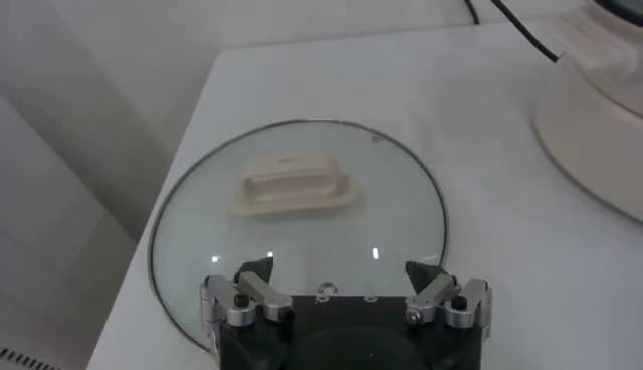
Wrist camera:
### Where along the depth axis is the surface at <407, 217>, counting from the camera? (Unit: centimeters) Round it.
About 31 cm from the camera.

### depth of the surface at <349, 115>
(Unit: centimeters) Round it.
The surface at <349, 115> sits about 43 cm away.

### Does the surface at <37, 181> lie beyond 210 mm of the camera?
Yep.

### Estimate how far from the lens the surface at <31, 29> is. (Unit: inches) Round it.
Roughly 21 in.

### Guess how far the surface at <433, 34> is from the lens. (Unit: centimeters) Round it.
Its depth is about 54 cm.

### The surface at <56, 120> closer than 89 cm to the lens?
Yep.

